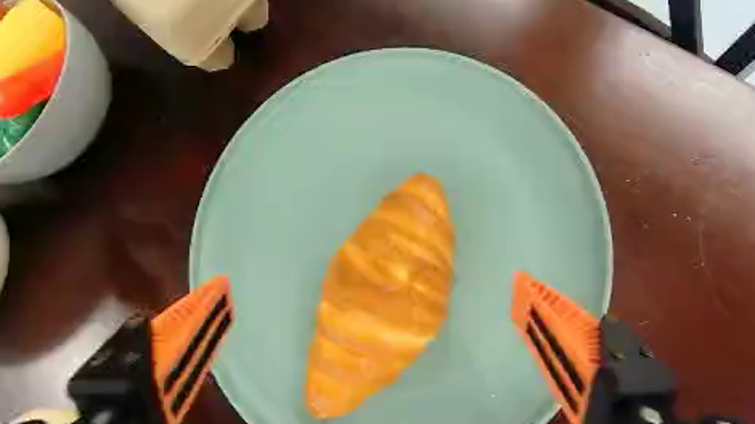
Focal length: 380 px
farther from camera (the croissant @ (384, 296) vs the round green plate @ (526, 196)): the round green plate
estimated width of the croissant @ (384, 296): 0.066 meters
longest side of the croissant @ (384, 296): 0.124 meters
